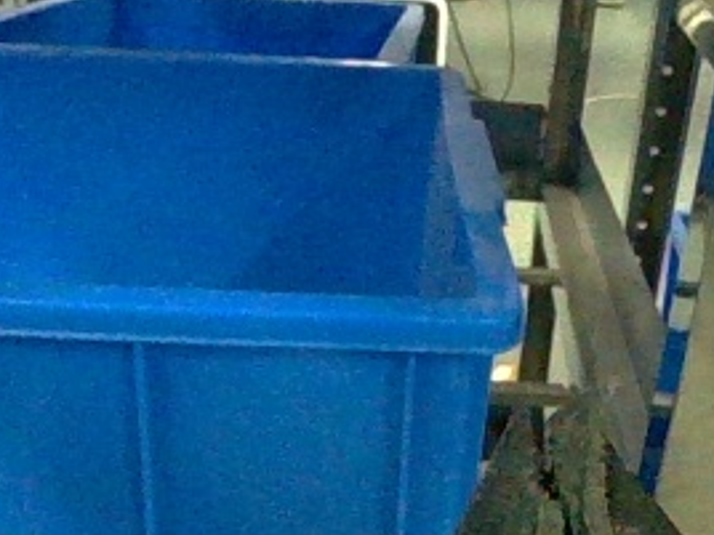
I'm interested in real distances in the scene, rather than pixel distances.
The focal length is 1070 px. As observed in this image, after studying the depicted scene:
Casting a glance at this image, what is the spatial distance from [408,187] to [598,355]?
0.583 feet

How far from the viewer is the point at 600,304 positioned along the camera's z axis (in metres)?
0.809

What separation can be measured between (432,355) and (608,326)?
41.7 cm

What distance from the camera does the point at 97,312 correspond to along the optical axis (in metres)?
0.371

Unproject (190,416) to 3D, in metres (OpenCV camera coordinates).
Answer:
(-0.060, 0.054, 0.401)

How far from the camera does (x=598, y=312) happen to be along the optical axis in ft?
2.616

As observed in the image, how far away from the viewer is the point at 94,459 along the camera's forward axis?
41.2 cm

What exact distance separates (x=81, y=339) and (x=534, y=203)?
2.656ft

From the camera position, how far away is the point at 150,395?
1.299ft

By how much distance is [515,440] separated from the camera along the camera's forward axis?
3.59 inches

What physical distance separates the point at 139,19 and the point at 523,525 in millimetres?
1131

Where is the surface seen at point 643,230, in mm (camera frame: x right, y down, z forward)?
(312, -41, 1137)

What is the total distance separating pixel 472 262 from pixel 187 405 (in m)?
0.119

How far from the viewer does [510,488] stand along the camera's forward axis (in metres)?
0.084

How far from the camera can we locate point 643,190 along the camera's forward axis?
1.113 meters

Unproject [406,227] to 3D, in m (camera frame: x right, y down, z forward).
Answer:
(0.034, -0.027, 0.715)

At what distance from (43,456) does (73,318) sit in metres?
0.070

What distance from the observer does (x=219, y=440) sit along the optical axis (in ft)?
1.332
